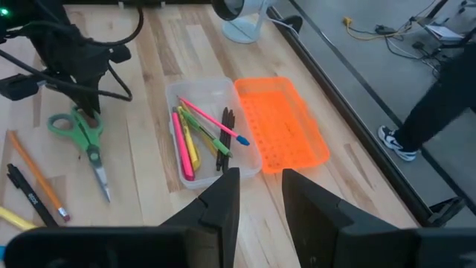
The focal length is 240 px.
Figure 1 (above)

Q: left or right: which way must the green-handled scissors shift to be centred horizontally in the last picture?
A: right
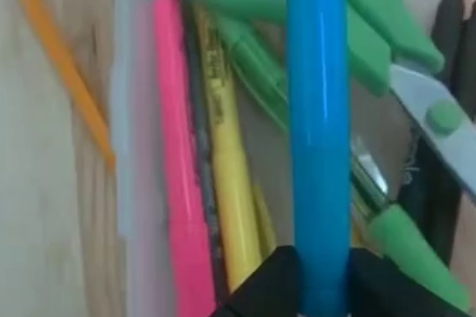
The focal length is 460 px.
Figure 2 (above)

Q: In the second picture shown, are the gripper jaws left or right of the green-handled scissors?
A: left
